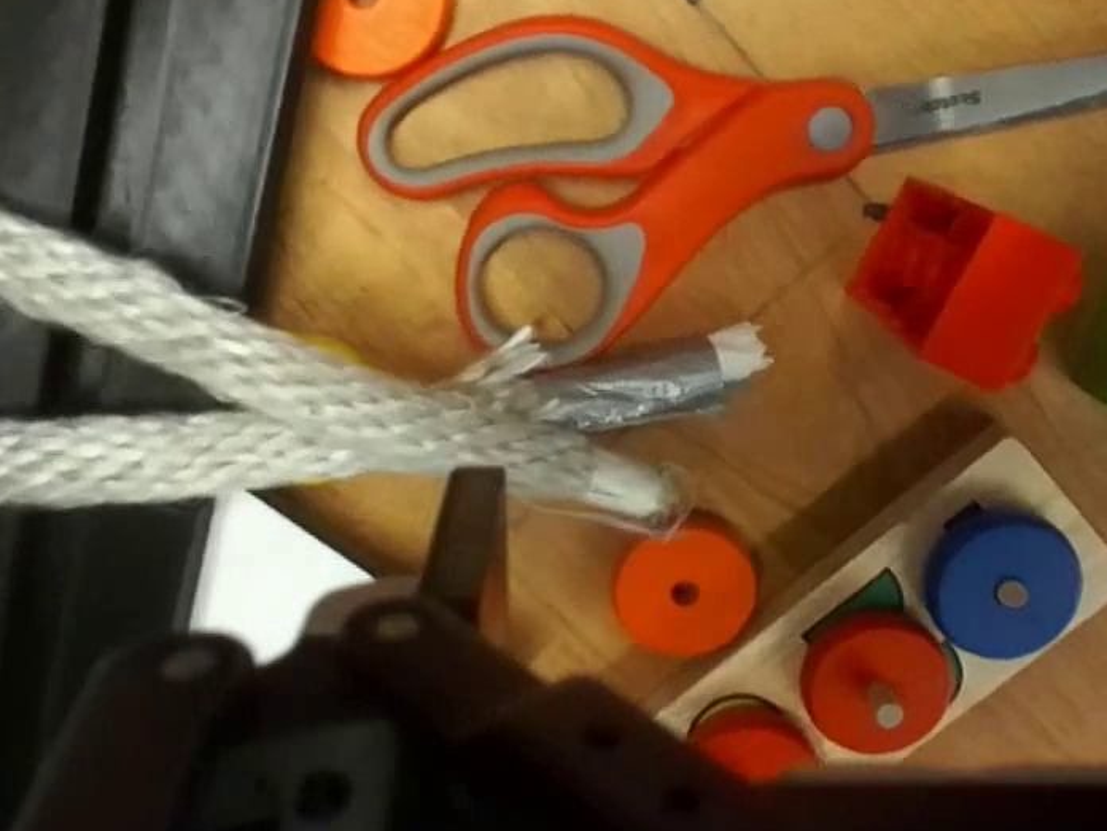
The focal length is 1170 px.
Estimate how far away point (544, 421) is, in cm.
26.3
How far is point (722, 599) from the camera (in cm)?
29.4
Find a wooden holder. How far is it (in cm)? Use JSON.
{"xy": [1020, 472], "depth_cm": 28.4}
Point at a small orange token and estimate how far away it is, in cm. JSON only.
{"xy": [686, 624], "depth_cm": 29.5}
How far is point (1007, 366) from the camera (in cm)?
22.6
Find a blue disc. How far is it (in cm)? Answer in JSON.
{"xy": [1001, 557], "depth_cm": 27.8}
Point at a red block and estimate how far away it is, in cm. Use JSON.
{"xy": [964, 285], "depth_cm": 22.2}
